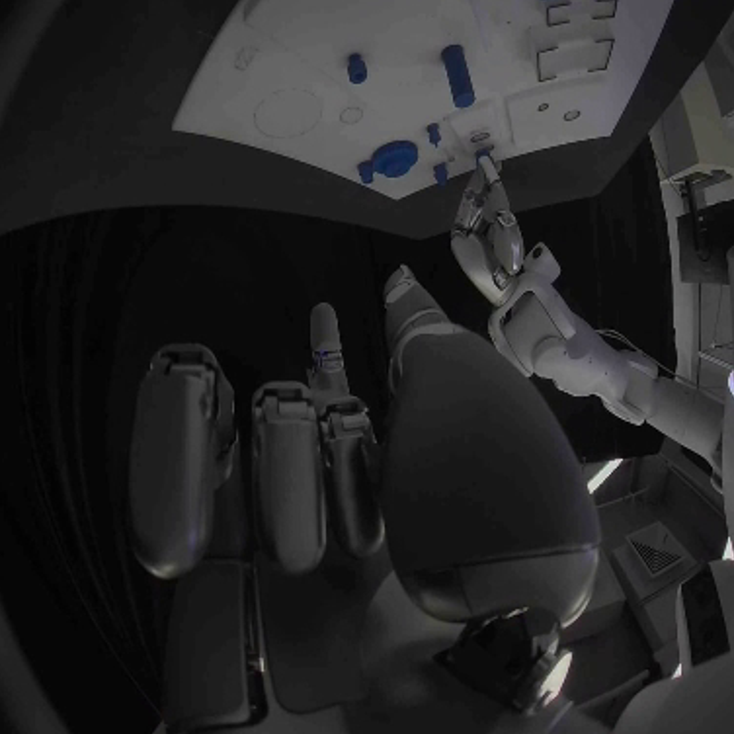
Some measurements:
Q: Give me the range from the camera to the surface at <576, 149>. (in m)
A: The picture puts the surface at <576, 149> at a depth of 0.277 metres.
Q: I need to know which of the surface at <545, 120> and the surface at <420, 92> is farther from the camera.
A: Of the two, the surface at <545, 120> and the surface at <420, 92>, the farther is the surface at <545, 120>.
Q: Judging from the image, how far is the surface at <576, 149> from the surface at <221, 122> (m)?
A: The vector from the surface at <576, 149> to the surface at <221, 122> has a length of 0.486 metres.
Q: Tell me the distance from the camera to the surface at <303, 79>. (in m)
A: The surface at <303, 79> sits 0.154 metres from the camera.
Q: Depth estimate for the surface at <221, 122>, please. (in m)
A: Seen from the camera, the surface at <221, 122> lies at a depth of 0.169 metres.
